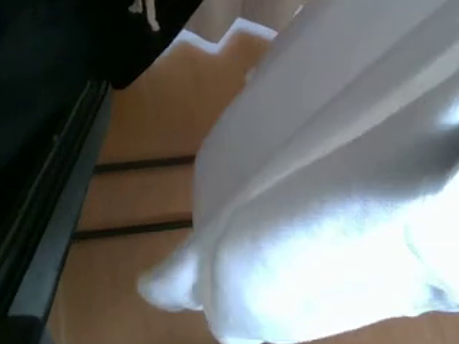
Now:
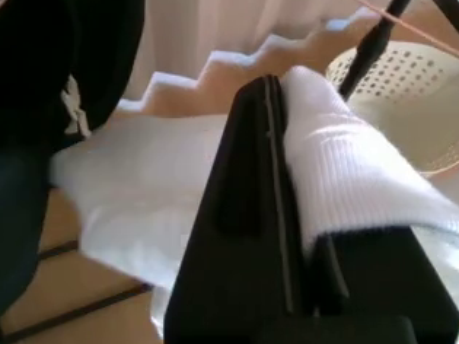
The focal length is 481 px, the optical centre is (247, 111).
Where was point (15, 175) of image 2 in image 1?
[63, 39]
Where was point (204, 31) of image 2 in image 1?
out of view
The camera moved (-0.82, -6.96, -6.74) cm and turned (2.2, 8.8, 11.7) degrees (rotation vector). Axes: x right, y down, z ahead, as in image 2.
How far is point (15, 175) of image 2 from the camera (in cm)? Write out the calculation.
Same point in image 1: (63, 39)
Lens distortion: small
With the camera's turn undone = (63, 39) rotated by (-2.2, -8.8, -11.7) degrees = (-36, 102)
Shift in y = 102 - 175 = -73 px
Pixels from centre = 102 - 111 = -9 px
Depth = (focal length * move down - pixels from centre * move ahead) / shift = (481 * (-6.96) - (-9) * (-6.74)) / (-73) = (-3347.76 - 60.66) / (-73) = -3408.42 / (-73) = 46.7 cm
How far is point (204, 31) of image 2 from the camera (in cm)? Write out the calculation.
Same point in image 1: out of view, so can't triangulate
Estimated depth: about 130.1 cm
